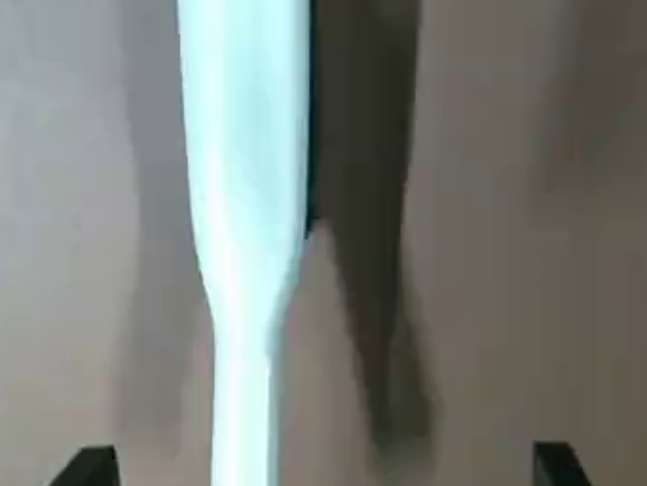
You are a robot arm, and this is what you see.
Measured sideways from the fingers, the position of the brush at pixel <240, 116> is 3.3 centimetres left.
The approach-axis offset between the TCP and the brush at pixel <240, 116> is 8.1 centimetres.
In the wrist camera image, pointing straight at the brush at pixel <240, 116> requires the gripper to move up.
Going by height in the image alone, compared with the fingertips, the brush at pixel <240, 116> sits higher.
